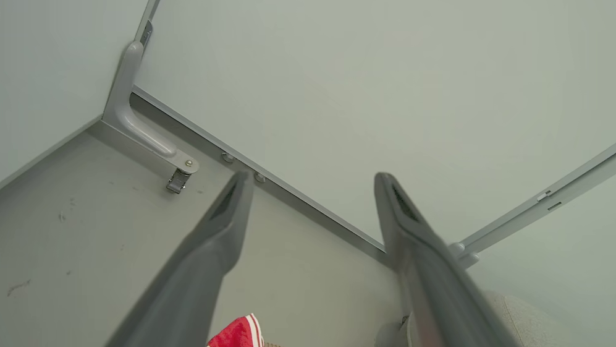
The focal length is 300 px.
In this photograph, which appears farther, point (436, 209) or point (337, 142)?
point (436, 209)

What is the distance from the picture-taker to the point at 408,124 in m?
0.64

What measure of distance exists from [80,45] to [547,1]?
0.69 meters

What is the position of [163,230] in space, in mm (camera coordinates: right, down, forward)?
(-269, 106, 566)

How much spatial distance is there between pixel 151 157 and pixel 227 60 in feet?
0.86

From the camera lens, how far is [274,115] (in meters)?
0.65

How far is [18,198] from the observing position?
0.44m

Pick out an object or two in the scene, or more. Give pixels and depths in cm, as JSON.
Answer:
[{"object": "panels", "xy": [342, 75], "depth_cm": 58.9}]

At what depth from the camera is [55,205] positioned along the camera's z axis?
18.63 inches

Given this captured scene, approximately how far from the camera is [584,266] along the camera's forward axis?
0.83 metres

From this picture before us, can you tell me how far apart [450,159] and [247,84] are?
0.47 metres

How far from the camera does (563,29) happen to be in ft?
1.64

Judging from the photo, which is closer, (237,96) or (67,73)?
(67,73)

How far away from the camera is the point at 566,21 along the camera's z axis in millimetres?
492

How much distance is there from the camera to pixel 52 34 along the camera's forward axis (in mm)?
305

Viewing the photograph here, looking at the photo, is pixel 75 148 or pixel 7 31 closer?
pixel 7 31

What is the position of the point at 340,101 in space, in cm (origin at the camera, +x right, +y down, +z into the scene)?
(6.6, -14.7, 62.2)

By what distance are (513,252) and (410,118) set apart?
52.2cm
